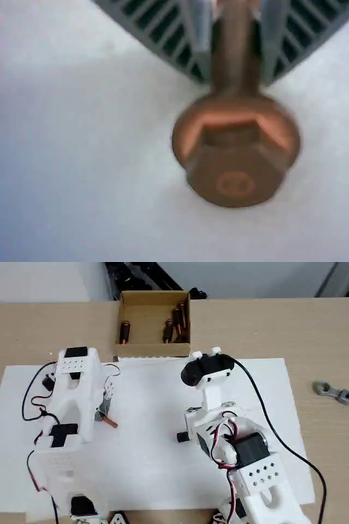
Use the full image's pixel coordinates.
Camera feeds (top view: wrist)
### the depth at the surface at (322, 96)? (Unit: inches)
3.3 in

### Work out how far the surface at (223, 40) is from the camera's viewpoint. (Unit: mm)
74 mm

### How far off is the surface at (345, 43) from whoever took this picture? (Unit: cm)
7.3 cm

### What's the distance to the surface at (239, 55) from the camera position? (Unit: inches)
2.8 in

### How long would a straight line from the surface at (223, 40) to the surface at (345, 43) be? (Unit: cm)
3.6 cm

